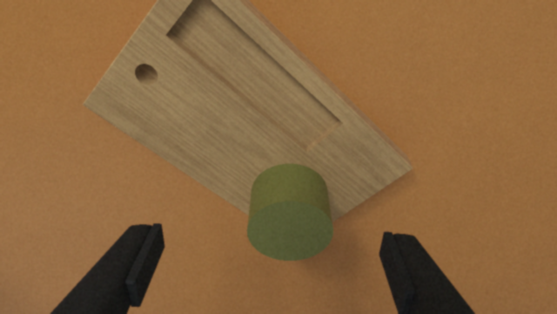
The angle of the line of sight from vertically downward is 36°.
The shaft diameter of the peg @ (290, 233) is 0.041 m.
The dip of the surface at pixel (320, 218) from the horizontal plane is 0°.
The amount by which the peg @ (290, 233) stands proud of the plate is 0.028 m.
